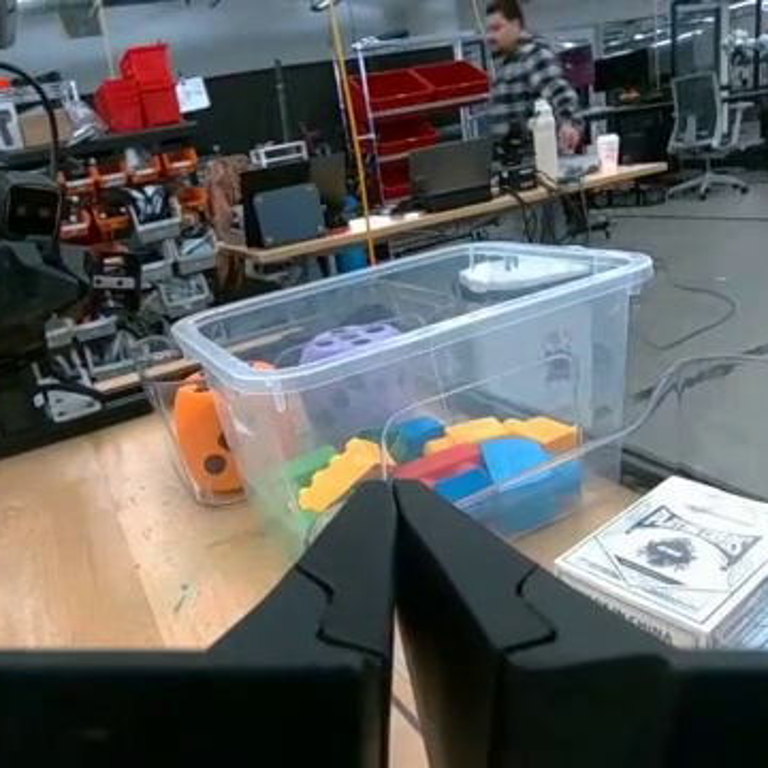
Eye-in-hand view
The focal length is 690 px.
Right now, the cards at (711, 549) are 232 mm from the gripper tips.
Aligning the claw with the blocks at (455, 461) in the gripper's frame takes 63 mm to the right and 110 mm down.
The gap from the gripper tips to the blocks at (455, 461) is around 267 mm.
